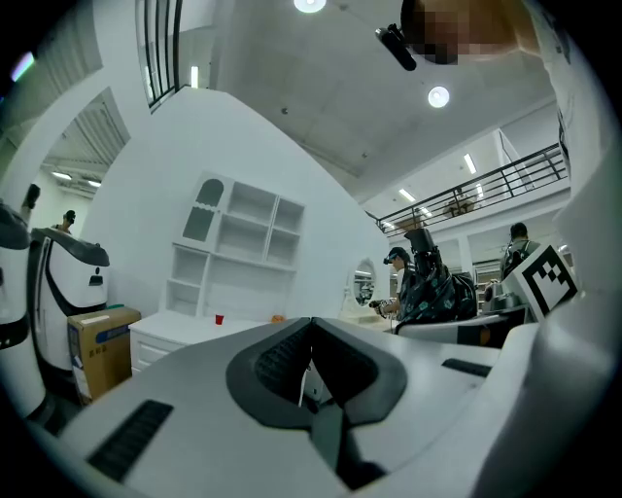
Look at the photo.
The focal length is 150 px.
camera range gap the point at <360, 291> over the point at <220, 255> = 0.85 metres.
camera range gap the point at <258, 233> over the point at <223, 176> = 0.32 metres.
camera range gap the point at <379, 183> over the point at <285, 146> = 3.34 metres.
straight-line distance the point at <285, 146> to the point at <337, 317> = 2.37 metres.
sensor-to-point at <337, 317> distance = 1.70 metres.
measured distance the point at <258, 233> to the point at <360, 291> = 1.47 metres.
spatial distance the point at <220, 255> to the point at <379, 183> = 5.88 metres.
